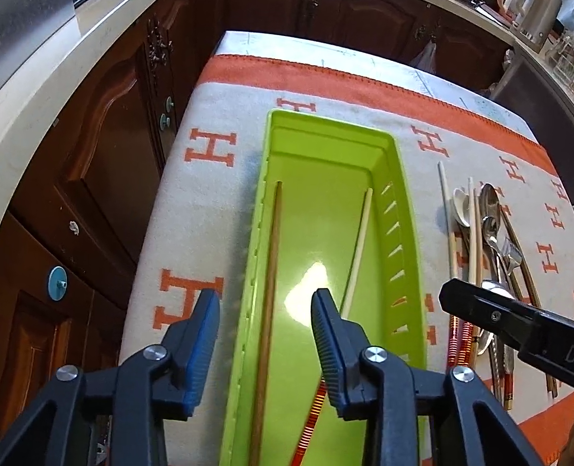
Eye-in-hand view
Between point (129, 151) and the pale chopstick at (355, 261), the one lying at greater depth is point (129, 151).
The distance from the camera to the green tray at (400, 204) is 227 mm.
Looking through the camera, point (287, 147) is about 269 mm away.
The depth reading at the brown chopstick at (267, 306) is 203 mm.
